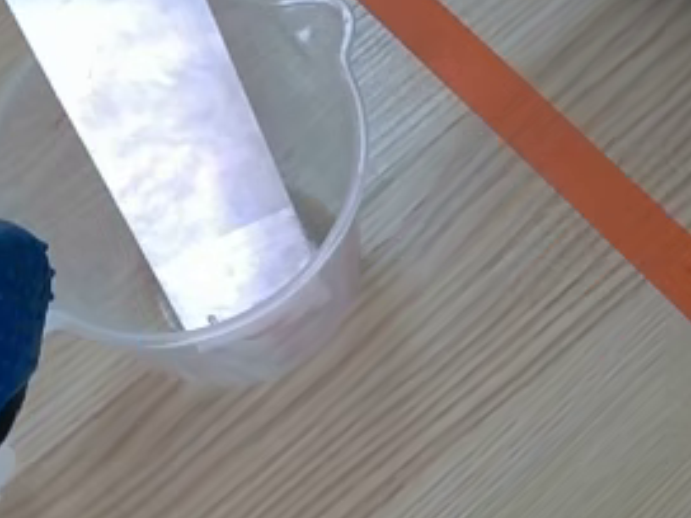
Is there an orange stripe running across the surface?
Yes, there is.
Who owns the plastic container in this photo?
Can't tell from the photo.
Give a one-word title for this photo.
Container
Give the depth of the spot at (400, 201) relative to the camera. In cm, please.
31.4
